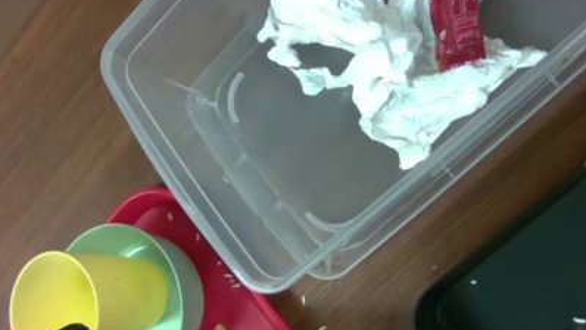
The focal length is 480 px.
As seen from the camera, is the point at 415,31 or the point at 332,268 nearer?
the point at 415,31

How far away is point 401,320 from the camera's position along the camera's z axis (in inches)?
12.16

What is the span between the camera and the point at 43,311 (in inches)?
12.71

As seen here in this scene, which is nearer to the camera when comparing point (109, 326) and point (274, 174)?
point (109, 326)

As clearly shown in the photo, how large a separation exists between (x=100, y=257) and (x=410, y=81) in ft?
0.766

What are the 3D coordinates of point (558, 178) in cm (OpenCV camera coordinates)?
(16.3, 0.9, 28.2)

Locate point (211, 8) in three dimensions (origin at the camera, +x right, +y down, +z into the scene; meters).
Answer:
(-0.053, -0.102, 0.317)

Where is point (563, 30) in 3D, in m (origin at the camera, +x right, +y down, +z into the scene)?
(0.169, -0.084, 0.287)

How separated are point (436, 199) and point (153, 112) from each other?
18.6 centimetres

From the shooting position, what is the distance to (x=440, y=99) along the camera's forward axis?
0.294 metres

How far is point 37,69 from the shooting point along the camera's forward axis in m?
0.464

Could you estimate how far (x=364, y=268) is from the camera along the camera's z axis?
322mm

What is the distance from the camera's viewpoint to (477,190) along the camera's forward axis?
0.299 metres

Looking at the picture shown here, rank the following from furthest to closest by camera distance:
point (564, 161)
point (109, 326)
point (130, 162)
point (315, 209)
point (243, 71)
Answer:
point (130, 162), point (243, 71), point (315, 209), point (109, 326), point (564, 161)

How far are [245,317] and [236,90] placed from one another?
0.170 meters

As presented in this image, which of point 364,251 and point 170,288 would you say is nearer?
point 364,251

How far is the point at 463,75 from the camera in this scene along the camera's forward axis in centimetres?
28.3

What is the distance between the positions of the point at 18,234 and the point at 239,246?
299 millimetres

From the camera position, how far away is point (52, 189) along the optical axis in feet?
1.450

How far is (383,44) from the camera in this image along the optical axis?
0.288m

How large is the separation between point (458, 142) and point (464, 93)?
0.085 m

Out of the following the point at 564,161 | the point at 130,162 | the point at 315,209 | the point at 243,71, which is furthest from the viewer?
the point at 130,162

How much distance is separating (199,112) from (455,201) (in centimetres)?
20.1
